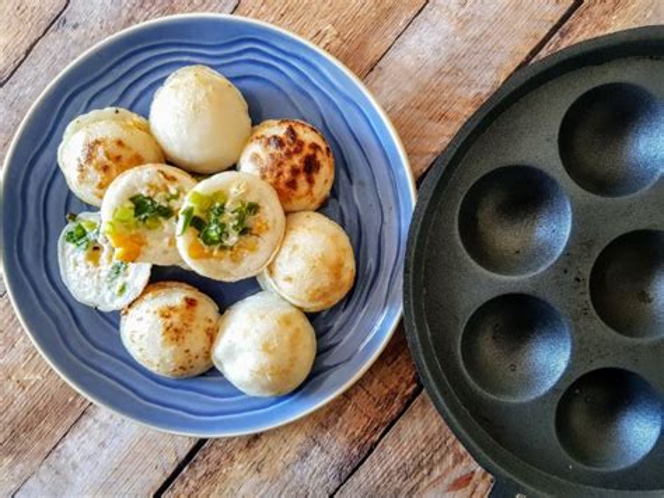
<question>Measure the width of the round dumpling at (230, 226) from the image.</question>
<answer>about 4.9 cm</answer>
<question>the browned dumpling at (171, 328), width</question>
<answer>about 4.2 cm</answer>
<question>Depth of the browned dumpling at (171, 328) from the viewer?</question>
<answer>about 58.9 cm</answer>
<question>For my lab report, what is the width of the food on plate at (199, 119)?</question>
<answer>about 4.3 cm</answer>
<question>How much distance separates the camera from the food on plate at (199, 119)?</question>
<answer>about 58.6 cm</answer>
